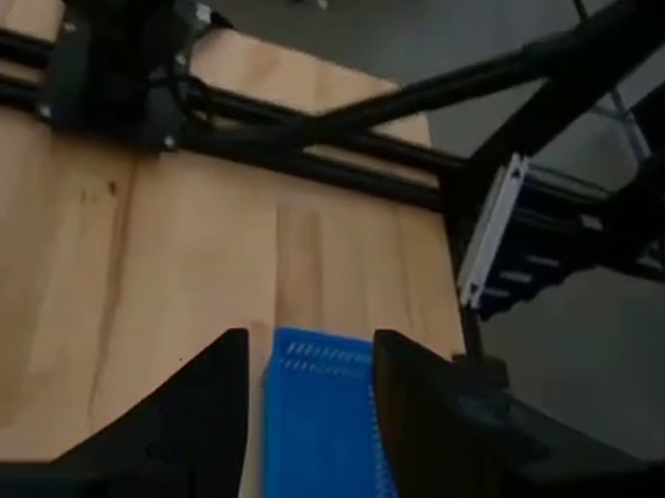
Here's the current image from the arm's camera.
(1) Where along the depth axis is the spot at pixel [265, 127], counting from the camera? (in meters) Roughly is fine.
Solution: Roughly 0.53 meters.
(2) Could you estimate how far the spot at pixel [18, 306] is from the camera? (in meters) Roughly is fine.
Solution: Roughly 0.38 meters.
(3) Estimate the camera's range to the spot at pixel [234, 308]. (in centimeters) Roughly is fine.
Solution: Roughly 46 centimeters.
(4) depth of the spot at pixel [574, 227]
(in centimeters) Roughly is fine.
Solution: Roughly 70 centimeters.
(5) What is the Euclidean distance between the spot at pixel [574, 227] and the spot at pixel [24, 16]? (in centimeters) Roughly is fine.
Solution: Roughly 65 centimeters.
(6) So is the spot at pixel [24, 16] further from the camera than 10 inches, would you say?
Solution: Yes.
